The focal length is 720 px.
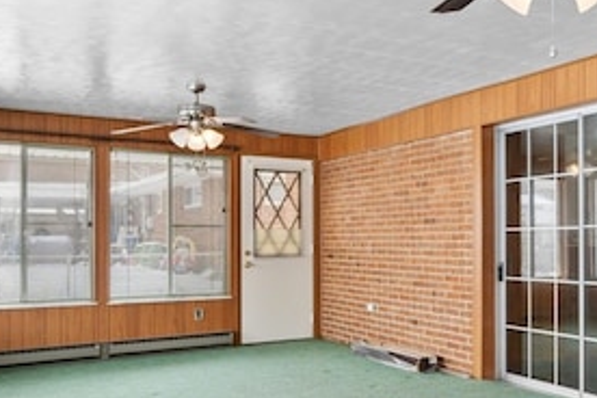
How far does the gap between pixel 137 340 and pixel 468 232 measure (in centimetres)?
378

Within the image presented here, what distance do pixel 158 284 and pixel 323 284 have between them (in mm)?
1841

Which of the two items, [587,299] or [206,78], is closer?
[587,299]

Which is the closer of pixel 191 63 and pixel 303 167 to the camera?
pixel 191 63

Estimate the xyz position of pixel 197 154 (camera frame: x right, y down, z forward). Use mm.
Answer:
(-1042, -473, 8406)

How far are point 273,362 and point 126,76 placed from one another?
2.94 meters

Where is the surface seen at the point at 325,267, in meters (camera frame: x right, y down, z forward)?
(0.35, 0.82, 8.69)

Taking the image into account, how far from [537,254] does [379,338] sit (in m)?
2.41

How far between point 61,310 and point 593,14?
19.2 ft

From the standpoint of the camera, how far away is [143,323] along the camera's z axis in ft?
26.1

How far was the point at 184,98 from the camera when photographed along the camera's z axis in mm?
6744

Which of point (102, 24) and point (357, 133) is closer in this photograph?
point (102, 24)

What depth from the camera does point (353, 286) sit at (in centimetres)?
807

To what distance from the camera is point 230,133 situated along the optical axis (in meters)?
8.14

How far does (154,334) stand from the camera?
26.2 feet

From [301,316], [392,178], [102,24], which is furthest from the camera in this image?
[301,316]

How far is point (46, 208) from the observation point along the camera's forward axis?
25.6 ft

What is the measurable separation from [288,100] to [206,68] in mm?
1229

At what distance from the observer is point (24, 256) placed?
769 cm

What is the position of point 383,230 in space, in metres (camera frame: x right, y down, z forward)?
(0.90, 0.33, 7.45)

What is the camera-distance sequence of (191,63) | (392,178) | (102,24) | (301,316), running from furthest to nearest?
(301,316)
(392,178)
(191,63)
(102,24)

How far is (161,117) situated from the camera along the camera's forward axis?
7.82 meters

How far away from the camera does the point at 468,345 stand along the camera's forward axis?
19.8 feet
